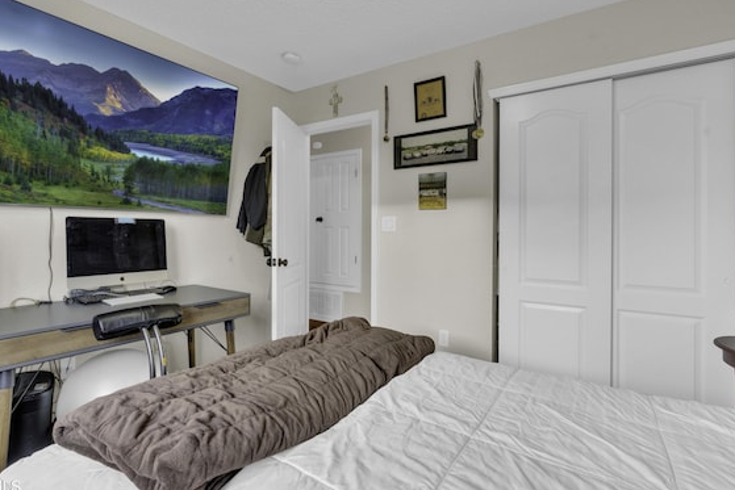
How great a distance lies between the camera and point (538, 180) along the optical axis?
2338mm

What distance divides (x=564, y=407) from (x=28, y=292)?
2416mm

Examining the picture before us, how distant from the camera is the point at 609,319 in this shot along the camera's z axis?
86.4 inches

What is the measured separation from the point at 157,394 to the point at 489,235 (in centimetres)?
207

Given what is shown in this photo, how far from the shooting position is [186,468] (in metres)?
0.71

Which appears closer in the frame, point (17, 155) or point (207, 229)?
point (17, 155)

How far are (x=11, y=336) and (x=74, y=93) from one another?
1.30 m

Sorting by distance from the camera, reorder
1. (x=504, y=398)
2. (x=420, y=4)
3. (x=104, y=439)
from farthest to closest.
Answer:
(x=420, y=4)
(x=504, y=398)
(x=104, y=439)

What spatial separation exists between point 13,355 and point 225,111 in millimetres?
1969

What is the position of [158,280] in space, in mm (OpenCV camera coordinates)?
(-1311, 219, 2293)

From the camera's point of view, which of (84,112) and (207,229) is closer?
(84,112)

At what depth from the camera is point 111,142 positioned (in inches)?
82.9

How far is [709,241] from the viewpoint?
196cm

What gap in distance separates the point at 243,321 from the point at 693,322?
2857 mm

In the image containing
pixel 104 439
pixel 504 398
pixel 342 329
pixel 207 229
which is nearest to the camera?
pixel 104 439

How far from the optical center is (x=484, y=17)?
7.36 feet

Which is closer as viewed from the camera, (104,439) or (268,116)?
(104,439)

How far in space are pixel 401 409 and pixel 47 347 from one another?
1466 millimetres

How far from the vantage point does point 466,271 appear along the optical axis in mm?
2589

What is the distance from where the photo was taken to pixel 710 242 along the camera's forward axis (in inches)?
77.2

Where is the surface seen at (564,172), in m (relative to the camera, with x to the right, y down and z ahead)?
(1.16, -0.43, 2.26)

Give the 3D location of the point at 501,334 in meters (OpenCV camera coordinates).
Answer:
(0.86, 0.57, 2.48)

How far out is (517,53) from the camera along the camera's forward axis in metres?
2.39
